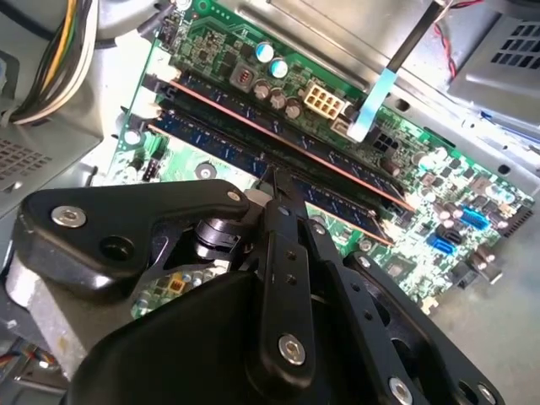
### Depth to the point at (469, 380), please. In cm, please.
Close to 8.0 centimetres.

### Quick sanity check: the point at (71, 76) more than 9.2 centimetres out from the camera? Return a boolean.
True

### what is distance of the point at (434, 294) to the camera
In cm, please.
That's 24.6 centimetres.

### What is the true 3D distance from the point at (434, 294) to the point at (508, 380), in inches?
Around 2.7 inches.

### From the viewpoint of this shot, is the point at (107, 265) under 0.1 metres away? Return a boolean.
True

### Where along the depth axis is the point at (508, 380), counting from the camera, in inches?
Approximately 7.4 inches.

